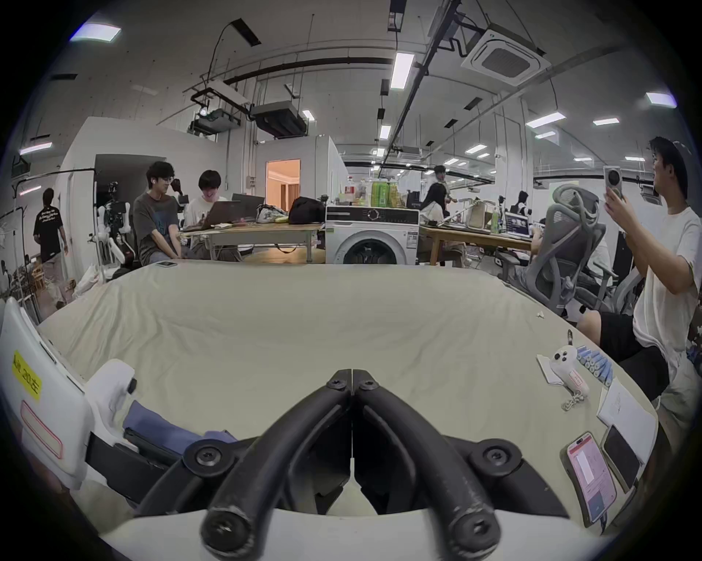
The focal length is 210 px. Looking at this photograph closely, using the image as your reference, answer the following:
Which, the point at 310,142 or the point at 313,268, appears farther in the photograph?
the point at 310,142

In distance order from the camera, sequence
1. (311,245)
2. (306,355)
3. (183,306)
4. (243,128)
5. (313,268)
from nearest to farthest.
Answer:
(306,355) < (183,306) < (313,268) < (311,245) < (243,128)

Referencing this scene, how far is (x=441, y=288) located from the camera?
0.69 metres

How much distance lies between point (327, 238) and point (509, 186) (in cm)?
610.9

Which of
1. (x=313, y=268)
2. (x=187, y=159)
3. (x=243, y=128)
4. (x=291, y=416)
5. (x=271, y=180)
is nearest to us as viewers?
(x=291, y=416)

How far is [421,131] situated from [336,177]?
13.041ft

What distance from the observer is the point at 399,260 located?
1306 mm

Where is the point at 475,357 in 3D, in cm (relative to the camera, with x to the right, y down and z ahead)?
(24.1, 14.8, 33.9)

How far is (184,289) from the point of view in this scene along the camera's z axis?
588 mm

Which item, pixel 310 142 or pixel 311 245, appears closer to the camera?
pixel 311 245

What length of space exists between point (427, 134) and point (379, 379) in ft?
29.82

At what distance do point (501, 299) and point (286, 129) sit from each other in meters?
6.17

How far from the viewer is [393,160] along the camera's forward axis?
713.9 cm

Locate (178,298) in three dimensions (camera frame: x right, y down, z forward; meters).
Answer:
(-0.554, 0.056, 0.520)

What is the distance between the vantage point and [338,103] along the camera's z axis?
5.49 m

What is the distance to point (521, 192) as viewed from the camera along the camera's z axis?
9.192 ft

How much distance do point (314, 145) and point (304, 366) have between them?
21.192 ft

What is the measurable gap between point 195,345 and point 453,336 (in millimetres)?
550

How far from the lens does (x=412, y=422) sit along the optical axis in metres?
0.06

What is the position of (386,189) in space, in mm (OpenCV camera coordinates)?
(213, -553, 1168)

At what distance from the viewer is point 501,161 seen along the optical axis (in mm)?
4407

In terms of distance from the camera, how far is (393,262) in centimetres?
133.6

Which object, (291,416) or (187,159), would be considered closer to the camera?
(291,416)
